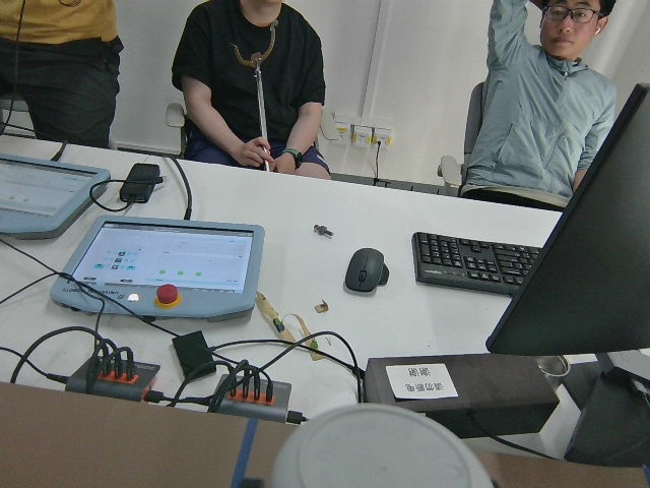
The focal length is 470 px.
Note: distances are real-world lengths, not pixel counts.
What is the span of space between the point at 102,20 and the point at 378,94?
124.3 cm

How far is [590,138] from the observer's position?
1.43m

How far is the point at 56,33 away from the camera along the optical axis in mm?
1269

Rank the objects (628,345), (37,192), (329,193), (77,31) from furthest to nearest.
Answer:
1. (77,31)
2. (329,193)
3. (37,192)
4. (628,345)

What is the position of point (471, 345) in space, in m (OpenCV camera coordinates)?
(0.225, 0.159, 0.726)

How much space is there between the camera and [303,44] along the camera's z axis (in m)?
1.57

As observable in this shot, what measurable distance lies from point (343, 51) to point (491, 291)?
160.1 cm

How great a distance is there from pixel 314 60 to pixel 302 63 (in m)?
0.05

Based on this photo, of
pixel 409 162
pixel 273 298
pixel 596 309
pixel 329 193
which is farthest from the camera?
pixel 409 162

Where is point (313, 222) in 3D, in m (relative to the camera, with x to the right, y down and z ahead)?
(-0.026, -0.041, 0.941)

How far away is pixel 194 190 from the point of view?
38.77 inches

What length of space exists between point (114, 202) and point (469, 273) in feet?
2.25

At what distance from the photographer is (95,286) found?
0.70 m

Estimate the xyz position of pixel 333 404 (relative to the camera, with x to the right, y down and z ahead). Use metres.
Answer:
(0.010, 0.211, 0.614)

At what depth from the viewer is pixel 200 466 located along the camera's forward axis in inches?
16.89

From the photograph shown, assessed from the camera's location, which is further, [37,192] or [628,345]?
[37,192]

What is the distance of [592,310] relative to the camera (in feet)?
1.64

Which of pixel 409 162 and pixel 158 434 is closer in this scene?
pixel 158 434

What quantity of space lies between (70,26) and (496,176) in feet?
4.29

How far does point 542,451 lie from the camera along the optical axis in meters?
0.59

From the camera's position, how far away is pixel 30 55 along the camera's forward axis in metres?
1.26

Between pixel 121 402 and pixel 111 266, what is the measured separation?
0.32 meters

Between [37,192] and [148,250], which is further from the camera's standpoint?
[37,192]
